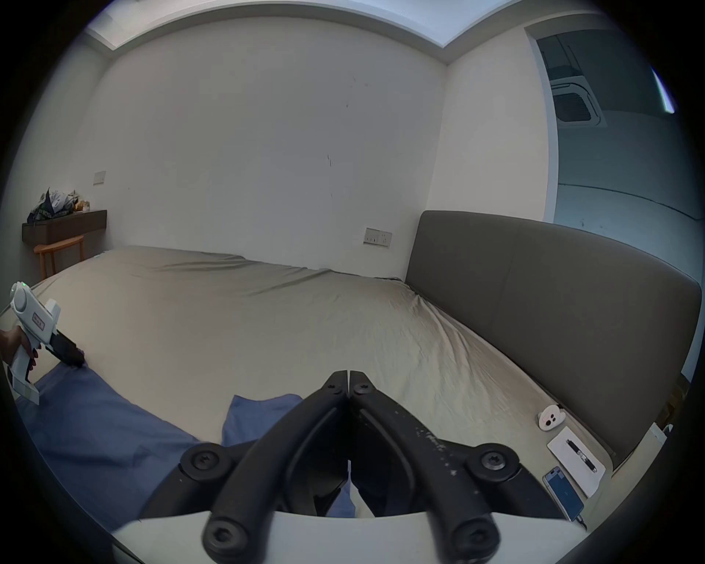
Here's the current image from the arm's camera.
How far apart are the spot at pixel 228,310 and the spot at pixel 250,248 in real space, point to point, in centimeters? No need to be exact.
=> 66 cm
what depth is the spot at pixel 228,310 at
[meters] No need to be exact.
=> 0.56 m
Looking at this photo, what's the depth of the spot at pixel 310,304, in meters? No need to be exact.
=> 0.75 m
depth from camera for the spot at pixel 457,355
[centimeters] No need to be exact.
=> 59 cm
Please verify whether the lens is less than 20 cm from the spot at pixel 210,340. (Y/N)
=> N
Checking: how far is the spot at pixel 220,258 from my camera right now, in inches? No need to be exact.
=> 39 in
